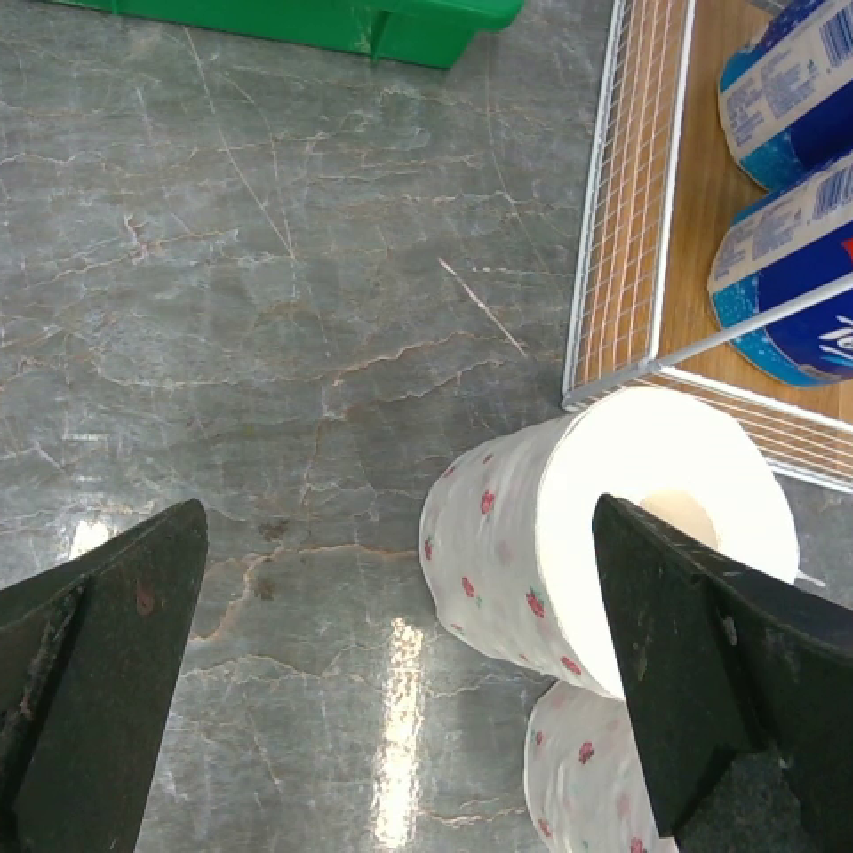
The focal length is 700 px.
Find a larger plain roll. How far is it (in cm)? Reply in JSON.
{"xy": [509, 514], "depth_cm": 24.3}
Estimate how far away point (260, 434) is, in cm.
31.9
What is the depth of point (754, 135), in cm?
39.2
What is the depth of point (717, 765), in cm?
8.9
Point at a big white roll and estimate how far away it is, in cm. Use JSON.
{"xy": [583, 782], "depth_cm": 28.1}
